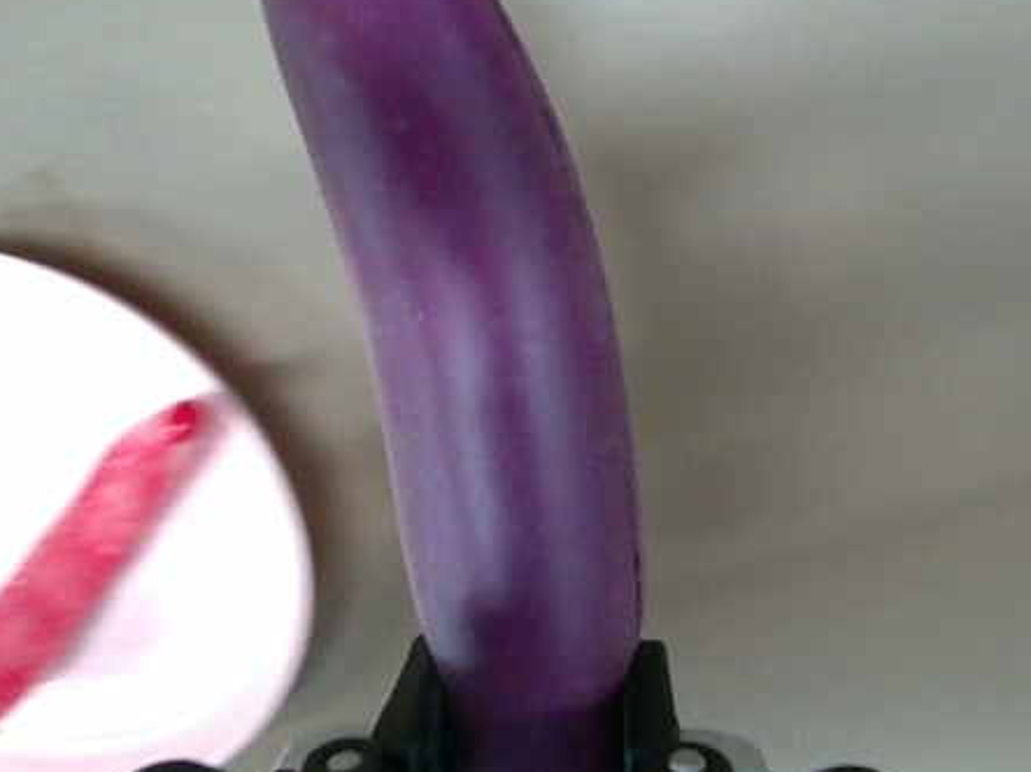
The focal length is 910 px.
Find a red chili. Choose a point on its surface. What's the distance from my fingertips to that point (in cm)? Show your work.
Where the fingertips would meet: pixel (537, 690), depth ≈ 16.4 cm
Red chili: pixel (77, 561), depth ≈ 27.8 cm
Ahead = object depth − fingertip depth = 27.8 − 16.4 = 11.4 cm
Right of the fingertips ≈ -15.0 cm
Down from the fingertips ≈ 0.4 cm
Distance = √(ahead² + right² + down²) = √(11.4² + (-15.0)² + 0.4²) = 18.8 cm
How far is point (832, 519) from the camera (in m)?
0.295
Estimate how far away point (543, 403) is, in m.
0.131
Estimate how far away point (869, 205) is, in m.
0.262
